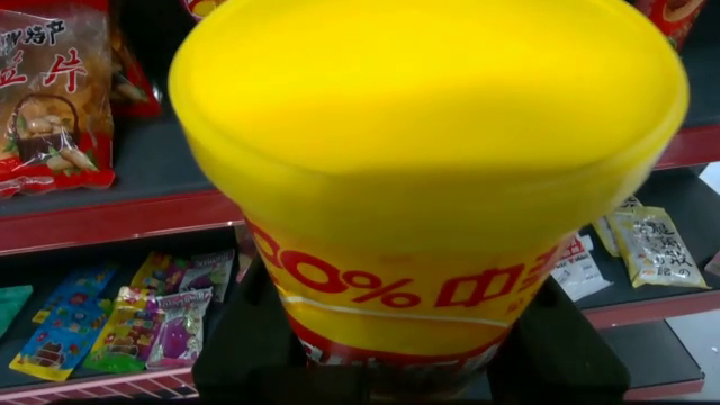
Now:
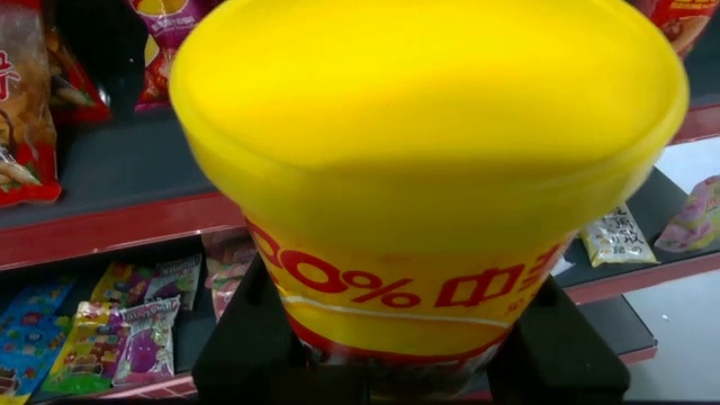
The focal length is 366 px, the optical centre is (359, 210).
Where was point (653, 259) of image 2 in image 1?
[702, 283]
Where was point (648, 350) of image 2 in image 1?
[693, 383]
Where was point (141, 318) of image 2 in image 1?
[175, 307]
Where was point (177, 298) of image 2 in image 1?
[209, 290]
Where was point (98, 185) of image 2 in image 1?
[147, 173]
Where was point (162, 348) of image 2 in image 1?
[193, 336]
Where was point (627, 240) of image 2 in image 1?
[673, 261]
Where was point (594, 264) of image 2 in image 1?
[635, 285]
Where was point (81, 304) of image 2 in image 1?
[122, 288]
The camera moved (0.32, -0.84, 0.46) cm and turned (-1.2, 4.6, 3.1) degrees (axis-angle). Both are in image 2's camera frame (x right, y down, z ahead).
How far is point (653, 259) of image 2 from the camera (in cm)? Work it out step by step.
Same point in image 1: (702, 283)
Lens distortion: small
Without the rotation = (702, 283) rotated by (1.2, -4.6, -3.1) degrees = (652, 254)
Parallax in y = 254 - 259 = -5 px, too small to triangulate
Depth ≈ 73.9 cm
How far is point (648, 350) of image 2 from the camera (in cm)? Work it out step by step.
Same point in image 1: (693, 383)
Lens distortion: small
Without the rotation = (693, 383) rotated by (1.2, -4.6, -3.1) degrees = (648, 347)
Parallax in y = 347 - 350 = -3 px, too small to triangulate
Depth ≈ 100.0 cm
